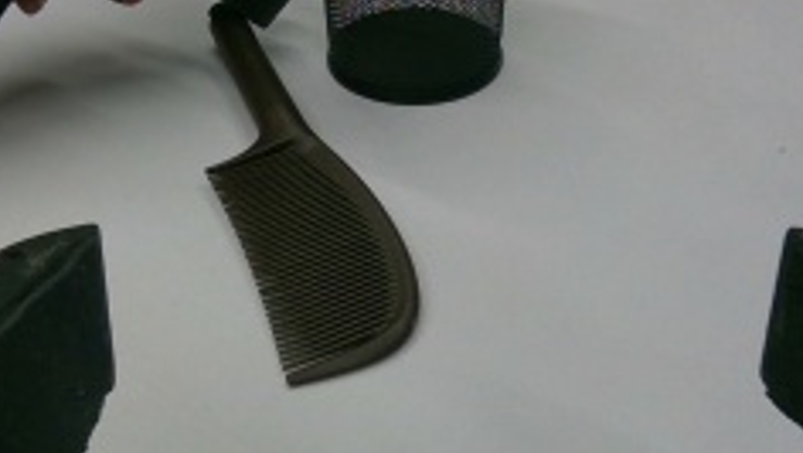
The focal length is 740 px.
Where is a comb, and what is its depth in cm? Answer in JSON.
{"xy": [324, 246], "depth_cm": 25.1}
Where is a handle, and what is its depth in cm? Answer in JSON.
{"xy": [263, 90], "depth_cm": 31.2}
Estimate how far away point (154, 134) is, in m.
0.32
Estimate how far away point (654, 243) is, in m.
0.25
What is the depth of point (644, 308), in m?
0.23
